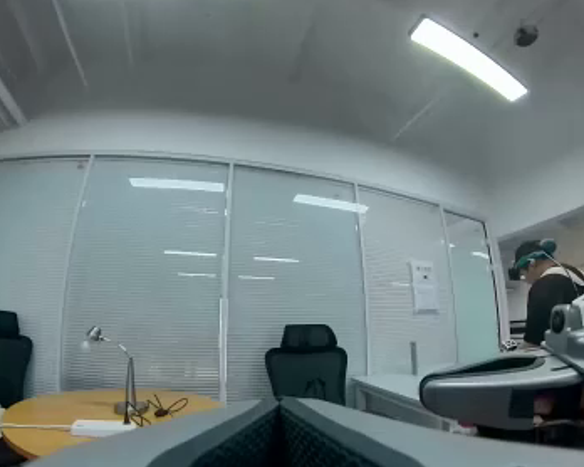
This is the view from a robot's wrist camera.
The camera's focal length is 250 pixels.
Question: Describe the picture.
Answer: An office with glass partition walls and blinds, a round wooden table with a desk lamp, black chairs, and a person in dark clothes at the right, with grey gripper parts in the foreground.

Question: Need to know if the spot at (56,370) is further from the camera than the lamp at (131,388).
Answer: Yes.

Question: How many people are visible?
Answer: Just one.

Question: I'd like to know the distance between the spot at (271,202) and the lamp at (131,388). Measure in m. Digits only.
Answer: 1.55

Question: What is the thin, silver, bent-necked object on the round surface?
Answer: It is a desk lamp.

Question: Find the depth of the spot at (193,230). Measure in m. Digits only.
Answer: 1.72

